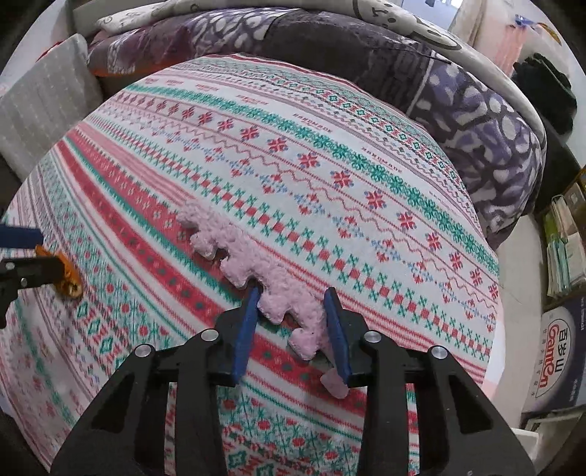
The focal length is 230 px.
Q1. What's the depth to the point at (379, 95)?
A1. Approx. 10 inches.

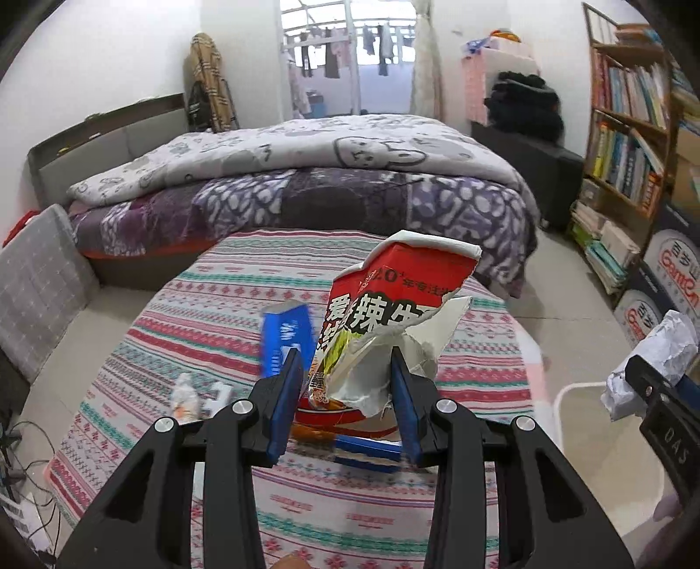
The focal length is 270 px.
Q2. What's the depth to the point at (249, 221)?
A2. Approx. 22 inches.

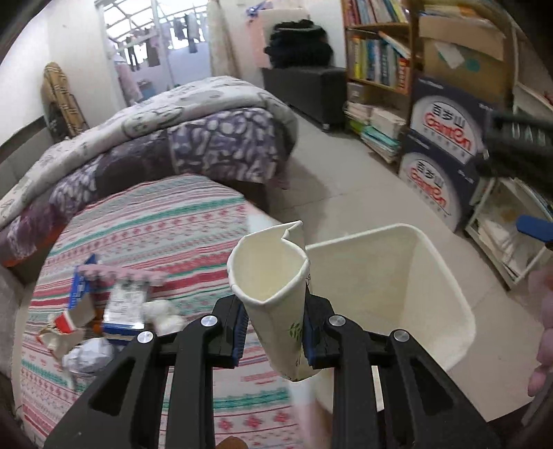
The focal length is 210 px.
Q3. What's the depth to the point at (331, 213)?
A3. Approx. 27 inches.

